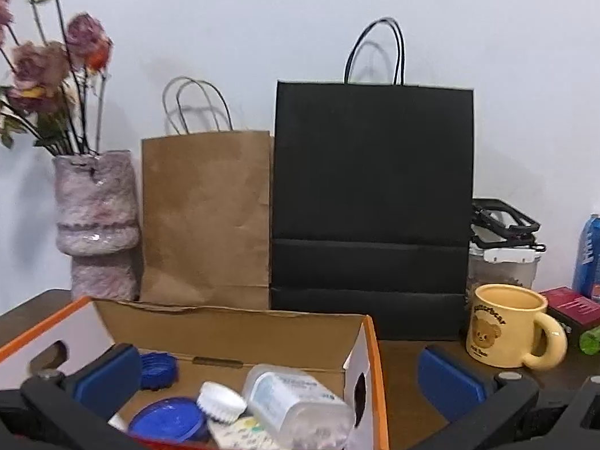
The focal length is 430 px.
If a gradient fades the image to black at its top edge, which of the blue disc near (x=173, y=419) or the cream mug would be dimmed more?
The cream mug
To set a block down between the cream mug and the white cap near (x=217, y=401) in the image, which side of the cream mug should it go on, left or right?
Left
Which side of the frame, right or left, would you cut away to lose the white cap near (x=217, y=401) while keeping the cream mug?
Left
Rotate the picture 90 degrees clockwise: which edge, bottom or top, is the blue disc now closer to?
Top
